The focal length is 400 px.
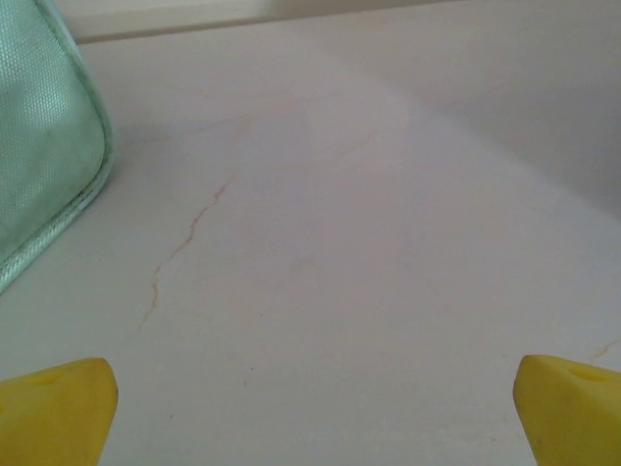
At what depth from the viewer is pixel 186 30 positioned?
41.5cm

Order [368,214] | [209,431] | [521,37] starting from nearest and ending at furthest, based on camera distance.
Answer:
1. [209,431]
2. [368,214]
3. [521,37]

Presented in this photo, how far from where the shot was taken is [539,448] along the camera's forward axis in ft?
0.28

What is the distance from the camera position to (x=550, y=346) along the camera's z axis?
0.15 meters

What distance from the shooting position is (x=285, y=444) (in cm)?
14.2

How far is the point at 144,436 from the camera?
5.83 inches

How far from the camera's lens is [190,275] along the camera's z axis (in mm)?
194

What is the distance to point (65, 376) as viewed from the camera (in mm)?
80

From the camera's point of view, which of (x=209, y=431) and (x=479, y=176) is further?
(x=479, y=176)

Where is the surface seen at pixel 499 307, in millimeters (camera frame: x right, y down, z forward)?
(78, 31, 166)

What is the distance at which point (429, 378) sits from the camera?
0.15 metres

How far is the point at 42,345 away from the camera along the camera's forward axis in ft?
0.58

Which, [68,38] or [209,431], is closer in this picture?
[209,431]

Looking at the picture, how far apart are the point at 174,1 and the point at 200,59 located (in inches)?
4.19

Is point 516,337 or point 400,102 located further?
point 400,102

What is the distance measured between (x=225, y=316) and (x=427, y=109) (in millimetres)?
181

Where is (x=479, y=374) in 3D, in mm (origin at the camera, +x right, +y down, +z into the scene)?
(63, 53, 150)

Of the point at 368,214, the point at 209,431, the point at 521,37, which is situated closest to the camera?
the point at 209,431

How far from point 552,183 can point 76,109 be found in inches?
10.11

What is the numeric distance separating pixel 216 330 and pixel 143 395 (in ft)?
0.12

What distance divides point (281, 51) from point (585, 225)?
0.850ft

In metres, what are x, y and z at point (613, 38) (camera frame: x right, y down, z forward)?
(0.219, -0.141, 0.288)

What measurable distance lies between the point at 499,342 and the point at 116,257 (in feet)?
0.60
